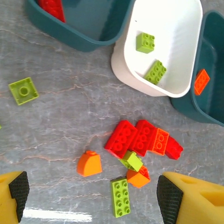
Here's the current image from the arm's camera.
<question>Lateral offset direction of the long green brick located at (120,197) relative to the TCP: left or right?</question>
<answer>right</answer>
<question>Exercise: find the lateral displacement from the fingertips to the orange curved brick located at (89,163). (Unit: centimeters)</question>
<answer>left 0.5 cm</answer>
<question>Up or down, and how much, to bring the fingers in line with the long green brick located at (120,197) in the wrist camera picture? (Unit: centimeters)</question>
<answer>down 20.8 cm</answer>
<question>By how much should the gripper move forward to bring its tips level with the long green brick located at (120,197)? (Unit: centimeters)</question>
<answer>about 16.0 cm</answer>
<question>What's the depth to the orange curved brick located at (89,163)? (Unit: centimeters)</question>
<answer>about 28.7 cm</answer>
